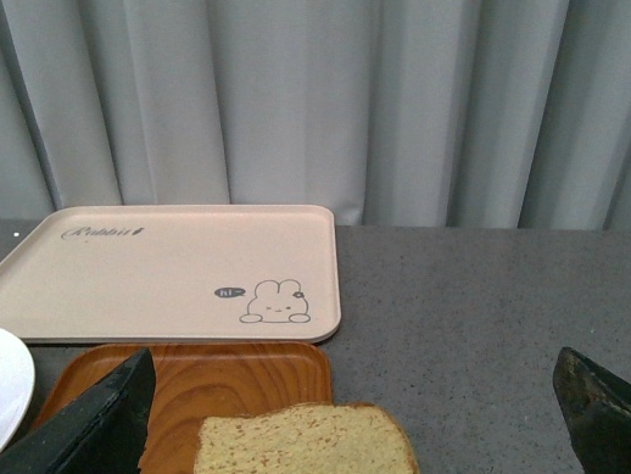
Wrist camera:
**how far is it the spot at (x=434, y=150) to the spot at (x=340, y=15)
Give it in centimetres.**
19.2 centimetres

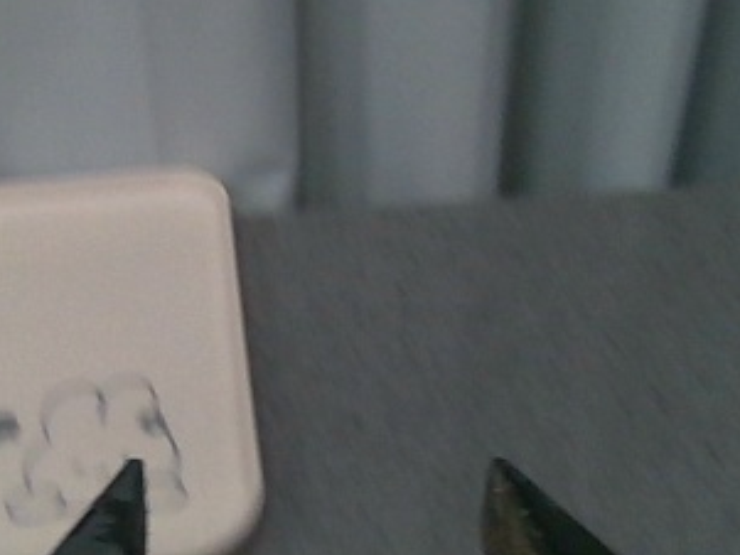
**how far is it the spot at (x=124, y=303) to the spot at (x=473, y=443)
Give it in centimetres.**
18.0 centimetres

